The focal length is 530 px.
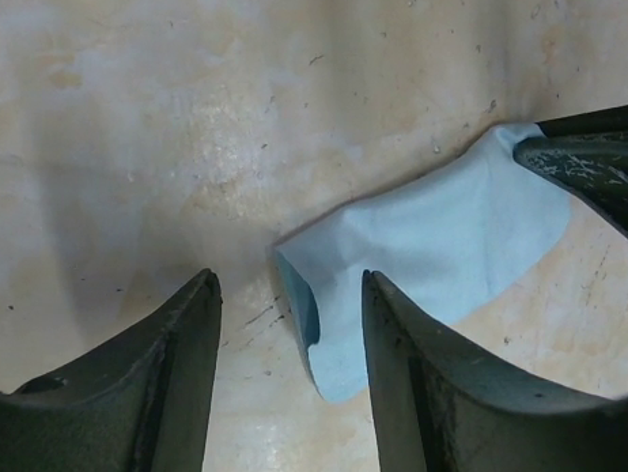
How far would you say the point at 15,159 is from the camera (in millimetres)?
118

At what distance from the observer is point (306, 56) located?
155 mm

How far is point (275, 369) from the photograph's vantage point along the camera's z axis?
6.72 inches

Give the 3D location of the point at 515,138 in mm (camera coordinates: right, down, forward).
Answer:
(77, -37, 205)

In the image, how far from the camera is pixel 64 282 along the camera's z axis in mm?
130

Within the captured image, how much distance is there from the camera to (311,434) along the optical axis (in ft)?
0.61

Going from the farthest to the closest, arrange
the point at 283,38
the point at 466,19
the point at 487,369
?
the point at 466,19, the point at 283,38, the point at 487,369

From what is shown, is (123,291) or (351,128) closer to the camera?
(123,291)

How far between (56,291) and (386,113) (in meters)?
0.11

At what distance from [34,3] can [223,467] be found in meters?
0.14

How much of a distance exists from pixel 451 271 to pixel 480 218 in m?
0.02

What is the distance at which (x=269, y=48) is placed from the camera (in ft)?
0.48

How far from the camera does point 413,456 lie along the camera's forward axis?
0.298ft

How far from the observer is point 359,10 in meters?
0.16

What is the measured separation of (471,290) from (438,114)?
0.07 m

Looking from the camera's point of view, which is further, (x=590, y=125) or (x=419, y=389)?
(x=590, y=125)

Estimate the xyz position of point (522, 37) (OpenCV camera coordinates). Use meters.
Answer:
(0.080, -0.076, 0.204)

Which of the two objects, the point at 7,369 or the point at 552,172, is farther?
the point at 552,172

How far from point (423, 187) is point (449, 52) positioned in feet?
0.16

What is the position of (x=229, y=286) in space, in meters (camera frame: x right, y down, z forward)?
(-0.025, 0.015, 0.156)

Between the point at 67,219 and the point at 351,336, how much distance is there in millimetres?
98

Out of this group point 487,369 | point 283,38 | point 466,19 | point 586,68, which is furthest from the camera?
point 586,68

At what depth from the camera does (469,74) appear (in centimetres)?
19.3
